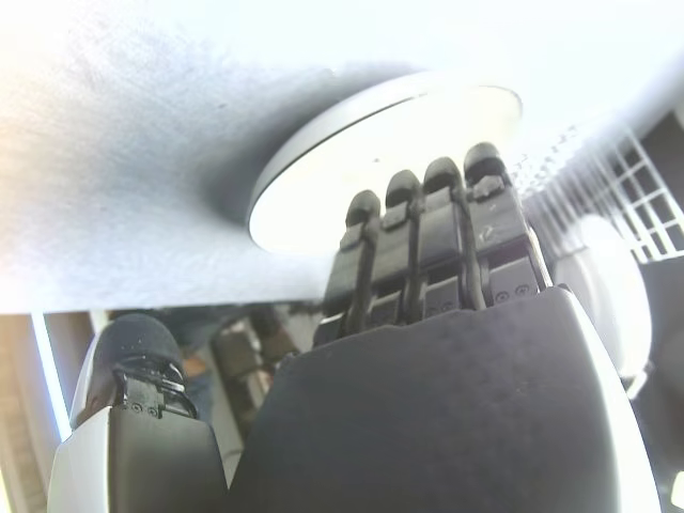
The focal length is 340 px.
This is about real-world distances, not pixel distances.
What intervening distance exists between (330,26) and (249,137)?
2.48 inches

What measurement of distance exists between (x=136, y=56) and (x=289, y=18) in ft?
0.166

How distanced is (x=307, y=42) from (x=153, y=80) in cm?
5.6

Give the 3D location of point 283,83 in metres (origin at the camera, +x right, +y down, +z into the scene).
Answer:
(-0.033, -0.073, 0.137)

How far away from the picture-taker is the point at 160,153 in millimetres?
144

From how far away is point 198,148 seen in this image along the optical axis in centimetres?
15.0

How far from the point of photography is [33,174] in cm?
12.5

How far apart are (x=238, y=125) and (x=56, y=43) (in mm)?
68

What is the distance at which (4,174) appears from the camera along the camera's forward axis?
11.9 cm

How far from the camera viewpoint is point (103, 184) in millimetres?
146

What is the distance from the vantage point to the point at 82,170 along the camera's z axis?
0.439ft

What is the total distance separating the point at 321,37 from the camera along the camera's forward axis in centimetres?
12.4

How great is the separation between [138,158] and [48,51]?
0.055 meters

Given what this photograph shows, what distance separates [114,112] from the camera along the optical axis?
116mm

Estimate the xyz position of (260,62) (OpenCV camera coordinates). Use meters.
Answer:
(-0.039, -0.074, 0.122)

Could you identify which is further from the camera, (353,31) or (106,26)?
(353,31)

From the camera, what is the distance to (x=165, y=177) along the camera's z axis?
16.0 cm

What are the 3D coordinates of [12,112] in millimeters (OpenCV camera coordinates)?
(-112, -47, 100)
